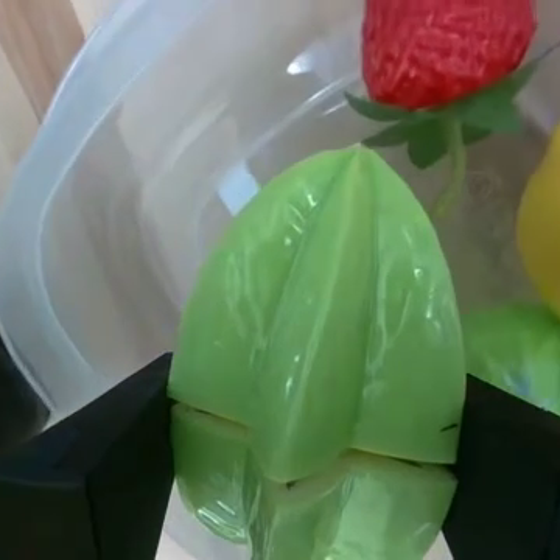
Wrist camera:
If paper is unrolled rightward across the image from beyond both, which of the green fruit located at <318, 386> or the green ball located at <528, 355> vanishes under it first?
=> the green fruit
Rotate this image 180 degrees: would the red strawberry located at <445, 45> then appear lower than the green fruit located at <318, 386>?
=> yes
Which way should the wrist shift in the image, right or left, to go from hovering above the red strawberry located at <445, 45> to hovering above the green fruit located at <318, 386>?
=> left
